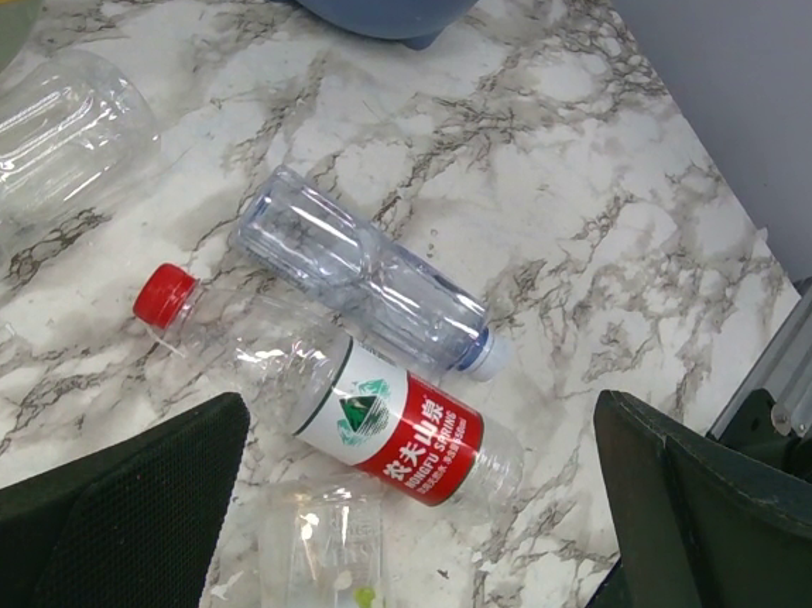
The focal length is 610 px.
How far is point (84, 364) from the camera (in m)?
0.312
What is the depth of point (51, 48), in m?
0.346
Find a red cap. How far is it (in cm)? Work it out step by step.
Location: (167, 291)
Edge pixels: (145, 322), (180, 270)
Size in pixels = √((180 − 145)² + (322 − 270)²) = 63 px
Real size ≈ 3.1 cm
Distance from the camera = focal length × real size ÷ size in pixels = 610 × 3.1 ÷ 63 = 30.0 cm
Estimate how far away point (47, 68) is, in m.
0.317
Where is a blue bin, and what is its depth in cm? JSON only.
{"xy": [396, 10], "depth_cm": 41.8}
